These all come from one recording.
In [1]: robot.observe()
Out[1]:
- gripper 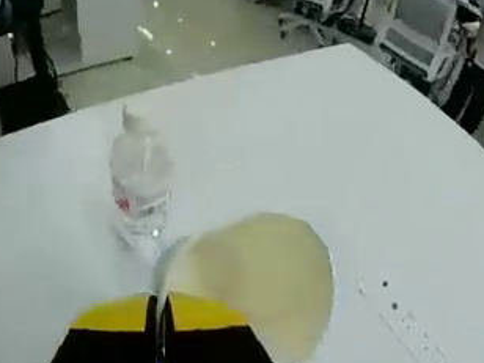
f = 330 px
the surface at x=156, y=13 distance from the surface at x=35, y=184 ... 2.63m
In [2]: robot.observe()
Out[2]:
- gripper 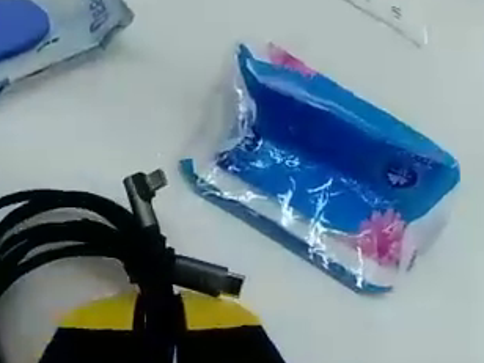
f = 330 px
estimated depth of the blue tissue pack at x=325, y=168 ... 0.17m
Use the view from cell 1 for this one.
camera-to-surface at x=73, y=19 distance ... 1.57m
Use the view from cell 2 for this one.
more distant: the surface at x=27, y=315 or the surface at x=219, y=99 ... the surface at x=219, y=99
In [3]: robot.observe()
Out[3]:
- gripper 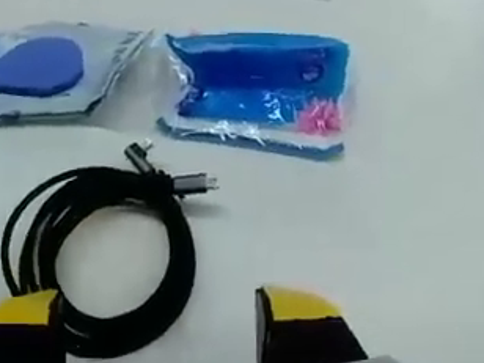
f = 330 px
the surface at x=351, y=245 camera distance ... 0.18m
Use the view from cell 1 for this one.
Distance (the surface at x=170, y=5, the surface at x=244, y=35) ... 0.82m
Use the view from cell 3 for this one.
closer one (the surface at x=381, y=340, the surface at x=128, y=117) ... the surface at x=381, y=340
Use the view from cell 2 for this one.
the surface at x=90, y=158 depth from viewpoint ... 0.15m
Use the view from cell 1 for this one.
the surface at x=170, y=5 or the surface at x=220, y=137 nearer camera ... the surface at x=220, y=137
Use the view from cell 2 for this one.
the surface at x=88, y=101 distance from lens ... 0.17m
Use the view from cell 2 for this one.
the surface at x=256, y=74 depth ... 0.15m
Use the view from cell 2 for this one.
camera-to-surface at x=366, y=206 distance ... 0.17m
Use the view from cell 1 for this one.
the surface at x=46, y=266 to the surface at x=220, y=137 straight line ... 0.31m
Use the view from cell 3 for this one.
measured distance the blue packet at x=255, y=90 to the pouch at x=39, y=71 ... 0.19m
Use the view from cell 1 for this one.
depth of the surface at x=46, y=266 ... 0.31m
